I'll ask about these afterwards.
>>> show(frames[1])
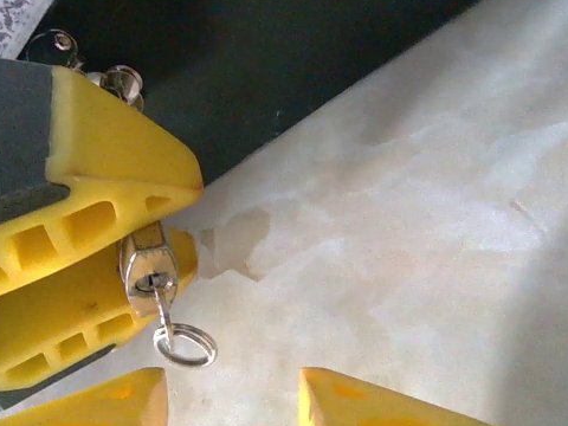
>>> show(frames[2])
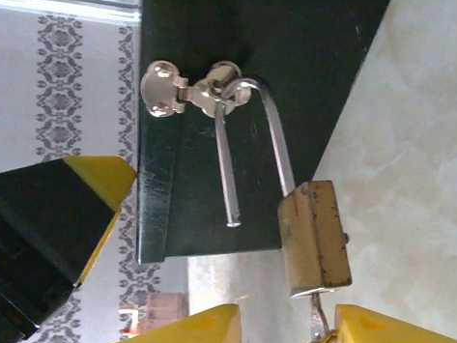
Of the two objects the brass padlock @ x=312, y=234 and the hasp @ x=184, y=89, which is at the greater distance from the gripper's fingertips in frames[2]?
hasp
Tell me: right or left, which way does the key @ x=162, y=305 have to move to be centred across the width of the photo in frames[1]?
right
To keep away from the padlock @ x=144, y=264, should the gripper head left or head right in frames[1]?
right
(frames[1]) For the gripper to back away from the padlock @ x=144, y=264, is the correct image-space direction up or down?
down
